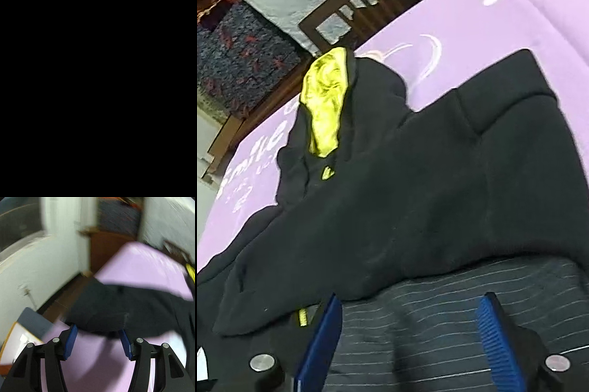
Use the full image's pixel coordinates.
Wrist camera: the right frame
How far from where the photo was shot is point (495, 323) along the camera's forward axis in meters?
0.093

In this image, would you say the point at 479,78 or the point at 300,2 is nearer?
the point at 479,78

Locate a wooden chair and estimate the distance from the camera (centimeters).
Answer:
[359,6], 80.0 centimeters

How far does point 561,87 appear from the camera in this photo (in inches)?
7.58

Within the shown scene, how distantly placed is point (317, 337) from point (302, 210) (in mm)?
202

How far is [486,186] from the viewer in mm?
164

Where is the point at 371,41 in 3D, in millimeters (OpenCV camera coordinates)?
(-37, -249, 480)

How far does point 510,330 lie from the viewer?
8.8 cm

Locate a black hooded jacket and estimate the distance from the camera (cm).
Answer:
[439, 191], 17.8 cm

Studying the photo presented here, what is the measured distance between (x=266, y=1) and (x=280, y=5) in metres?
0.054

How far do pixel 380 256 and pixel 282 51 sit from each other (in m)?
1.293

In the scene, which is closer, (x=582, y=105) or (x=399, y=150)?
(x=582, y=105)

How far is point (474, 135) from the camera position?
192 mm

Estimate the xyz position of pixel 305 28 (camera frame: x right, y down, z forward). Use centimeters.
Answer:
(-22.9, -43.7, 74.4)

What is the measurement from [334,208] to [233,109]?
58.47 inches

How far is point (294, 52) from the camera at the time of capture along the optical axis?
3.976 ft

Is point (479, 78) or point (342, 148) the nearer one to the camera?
point (479, 78)

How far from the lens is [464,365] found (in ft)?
0.379

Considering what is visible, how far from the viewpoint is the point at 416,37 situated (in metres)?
0.391
